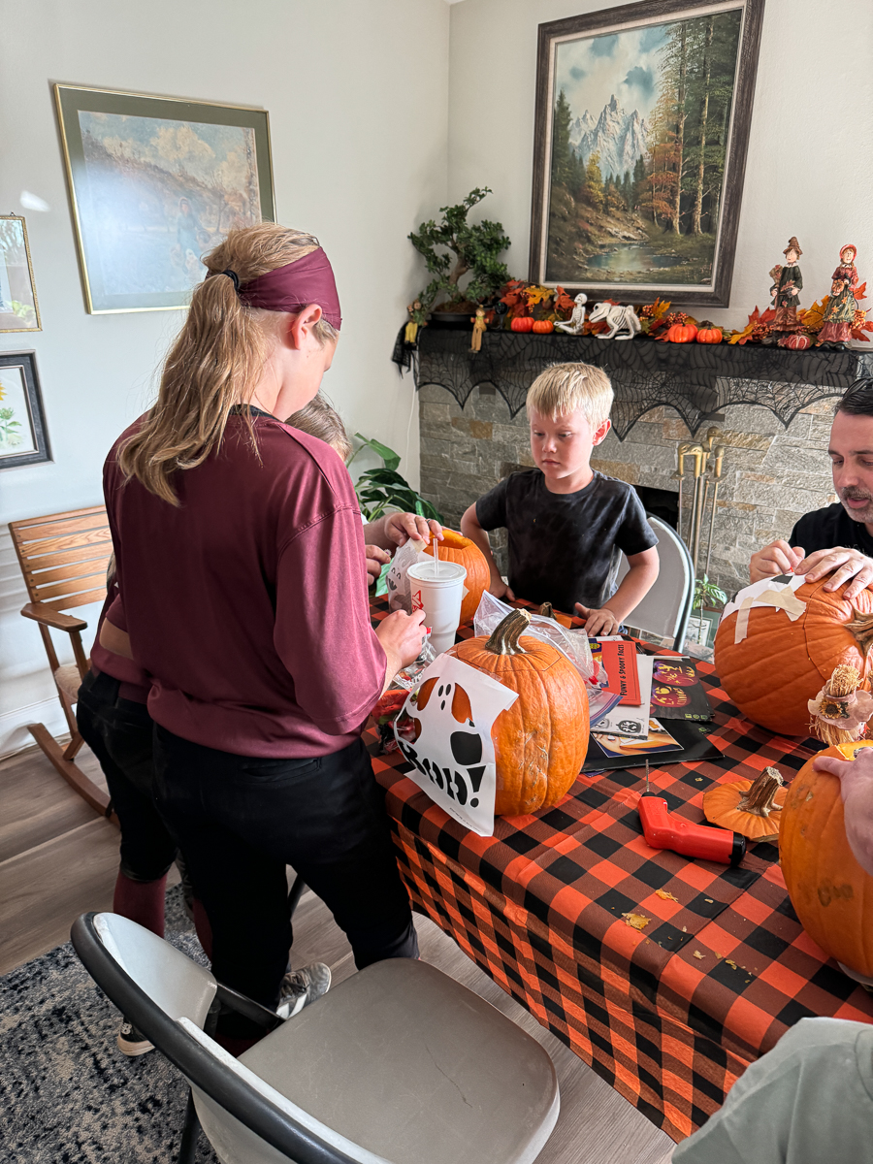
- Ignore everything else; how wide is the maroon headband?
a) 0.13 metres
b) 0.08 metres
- b
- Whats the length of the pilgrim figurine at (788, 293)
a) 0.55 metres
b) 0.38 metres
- b
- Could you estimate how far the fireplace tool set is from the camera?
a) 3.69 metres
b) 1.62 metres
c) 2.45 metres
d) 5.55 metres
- a
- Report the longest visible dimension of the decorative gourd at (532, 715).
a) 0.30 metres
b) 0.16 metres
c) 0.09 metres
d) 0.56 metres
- a
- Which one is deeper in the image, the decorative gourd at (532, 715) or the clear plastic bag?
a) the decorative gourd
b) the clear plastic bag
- b
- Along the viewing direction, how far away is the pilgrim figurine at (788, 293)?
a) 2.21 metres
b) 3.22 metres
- b
